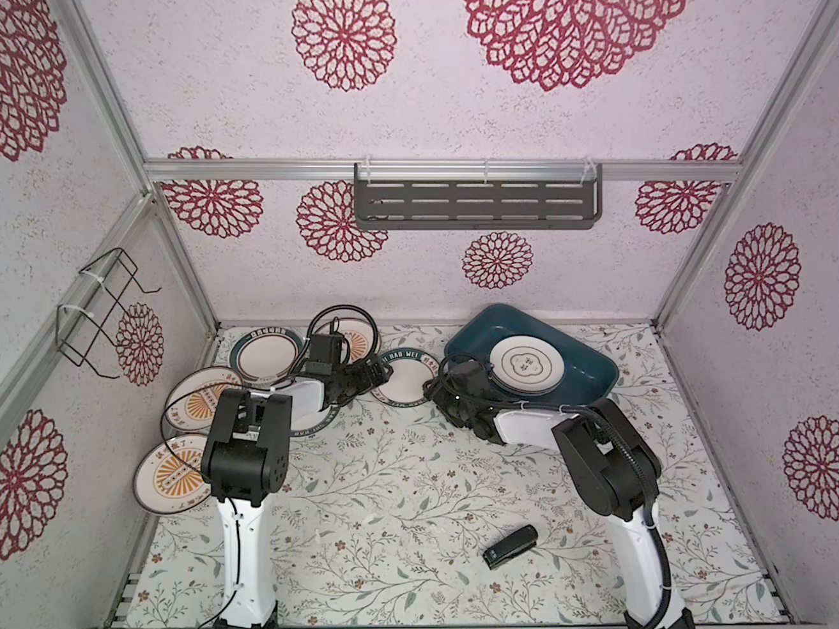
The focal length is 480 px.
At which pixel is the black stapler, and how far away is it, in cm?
(529, 534), 84.9 cm
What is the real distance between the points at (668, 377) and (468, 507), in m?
0.603
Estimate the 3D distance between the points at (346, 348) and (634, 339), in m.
0.753
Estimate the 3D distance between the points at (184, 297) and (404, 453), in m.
0.678
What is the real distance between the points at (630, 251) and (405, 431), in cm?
68.8
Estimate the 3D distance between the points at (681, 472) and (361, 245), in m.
0.852
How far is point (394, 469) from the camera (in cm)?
97.7
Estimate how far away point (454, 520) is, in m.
0.908
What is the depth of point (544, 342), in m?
1.161
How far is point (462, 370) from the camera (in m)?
0.858
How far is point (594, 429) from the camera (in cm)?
64.9
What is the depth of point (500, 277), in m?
1.202
